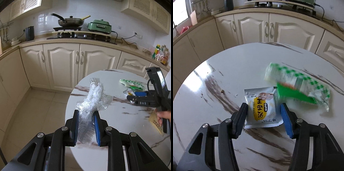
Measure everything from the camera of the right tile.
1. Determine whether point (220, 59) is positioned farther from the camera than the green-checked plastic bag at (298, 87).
yes
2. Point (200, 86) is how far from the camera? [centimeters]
It's about 15.9 centimeters away.
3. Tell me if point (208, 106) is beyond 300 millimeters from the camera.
no
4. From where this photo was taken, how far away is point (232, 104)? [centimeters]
The depth is 13.4 centimeters.
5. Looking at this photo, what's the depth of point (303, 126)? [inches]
2.5 inches.
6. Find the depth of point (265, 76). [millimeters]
Maybe 160 millimeters.
